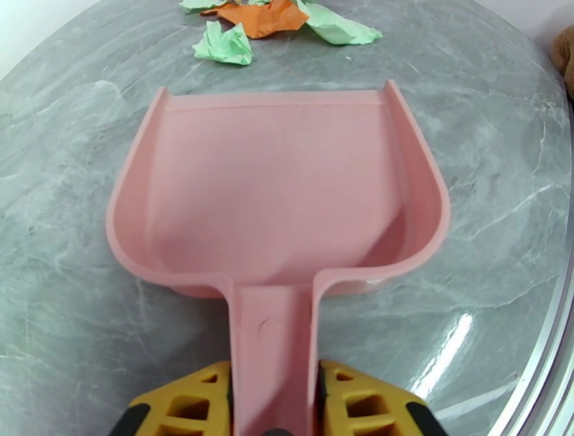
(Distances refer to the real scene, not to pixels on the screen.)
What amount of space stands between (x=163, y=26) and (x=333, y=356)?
0.32 meters

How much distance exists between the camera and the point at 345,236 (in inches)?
5.26

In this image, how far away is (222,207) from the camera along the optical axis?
14.1 cm

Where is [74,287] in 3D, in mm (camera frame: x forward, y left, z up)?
(134, 114, -35)

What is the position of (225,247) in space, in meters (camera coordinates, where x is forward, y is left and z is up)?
(0.133, 0.024, -0.010)

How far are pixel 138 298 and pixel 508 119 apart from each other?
28.8 centimetres

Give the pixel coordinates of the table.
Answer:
(65,237)

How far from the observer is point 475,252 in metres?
0.14

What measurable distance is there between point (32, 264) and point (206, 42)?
202mm

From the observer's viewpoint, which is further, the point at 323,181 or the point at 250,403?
the point at 323,181

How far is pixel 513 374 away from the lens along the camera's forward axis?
0.11m

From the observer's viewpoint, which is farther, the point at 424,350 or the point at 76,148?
the point at 76,148

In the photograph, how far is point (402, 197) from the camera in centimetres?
13.8

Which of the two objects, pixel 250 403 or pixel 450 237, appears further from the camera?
pixel 450 237

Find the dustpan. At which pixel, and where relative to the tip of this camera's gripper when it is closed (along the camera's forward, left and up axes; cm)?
(275,186), offset (5.4, 0.5, 6.6)

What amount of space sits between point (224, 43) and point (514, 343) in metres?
0.28

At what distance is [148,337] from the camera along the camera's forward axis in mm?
124

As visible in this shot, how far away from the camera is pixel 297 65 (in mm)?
198

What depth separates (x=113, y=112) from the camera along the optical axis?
18.7cm
